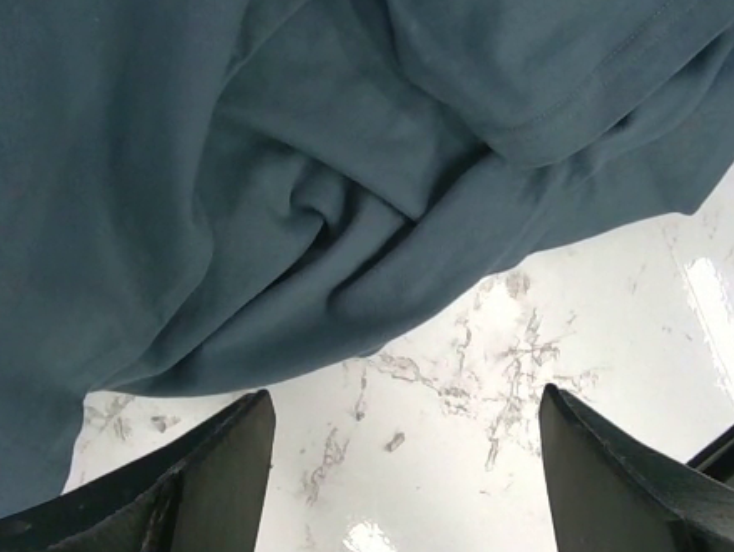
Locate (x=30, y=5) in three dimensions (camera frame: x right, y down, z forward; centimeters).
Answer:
(-9.9, -8.0, 20.6)

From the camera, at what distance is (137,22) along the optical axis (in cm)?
21.4

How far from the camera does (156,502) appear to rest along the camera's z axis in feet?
0.277

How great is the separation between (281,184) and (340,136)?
0.092 feet

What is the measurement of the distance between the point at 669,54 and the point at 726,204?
0.131m

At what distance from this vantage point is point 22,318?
7.88 inches

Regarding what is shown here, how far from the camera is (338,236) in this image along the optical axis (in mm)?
259

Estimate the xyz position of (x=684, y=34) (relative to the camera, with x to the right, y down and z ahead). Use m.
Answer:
(0.111, -0.084, 0.227)

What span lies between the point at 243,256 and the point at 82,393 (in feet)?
0.235

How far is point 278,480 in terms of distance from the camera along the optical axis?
29.4 cm

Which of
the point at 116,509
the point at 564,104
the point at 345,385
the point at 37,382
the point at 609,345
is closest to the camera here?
the point at 116,509

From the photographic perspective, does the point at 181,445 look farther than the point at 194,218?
No

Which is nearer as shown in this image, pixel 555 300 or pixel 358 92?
pixel 358 92

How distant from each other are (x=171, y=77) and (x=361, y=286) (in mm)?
102

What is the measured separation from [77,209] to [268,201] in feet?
0.212

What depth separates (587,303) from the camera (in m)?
0.317

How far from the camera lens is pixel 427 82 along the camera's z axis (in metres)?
0.244

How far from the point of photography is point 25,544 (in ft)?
0.220

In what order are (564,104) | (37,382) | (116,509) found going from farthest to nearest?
(564,104) → (37,382) → (116,509)

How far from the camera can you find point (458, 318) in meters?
0.299

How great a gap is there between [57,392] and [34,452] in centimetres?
2.0

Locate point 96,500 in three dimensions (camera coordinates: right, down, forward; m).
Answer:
(-0.035, 0.029, 0.085)

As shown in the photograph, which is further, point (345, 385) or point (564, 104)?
point (345, 385)
